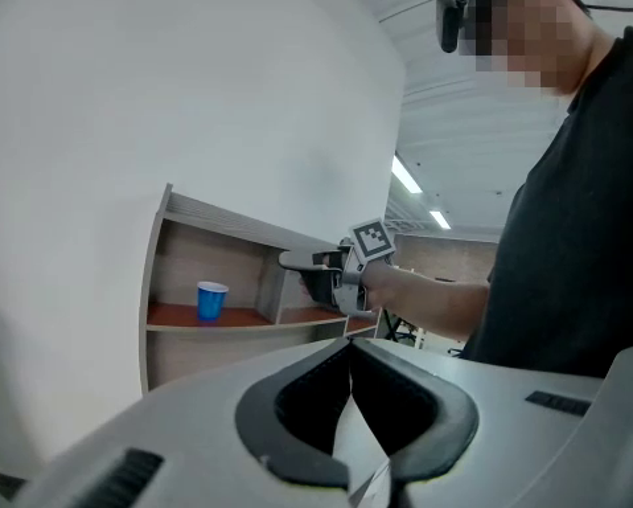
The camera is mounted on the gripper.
(1) Can you tell how far pixel (316, 61) is from the camera? Round it.
Solution: From the lens, pixel (316, 61) is about 62 cm away.
(2) What is the range offset of pixel (258, 293) behind pixel (342, 257)? Round it.
Solution: The camera's distance to pixel (258, 293) is greater than its distance to pixel (342, 257) by 30 cm.
(3) From the camera, how far is pixel (449, 257)? Round it.
Solution: The distance from the camera to pixel (449, 257) is 457 cm.
(4) What is the distance between the camera and pixel (230, 273)? Round it.
Solution: From the lens, pixel (230, 273) is about 56 cm away.
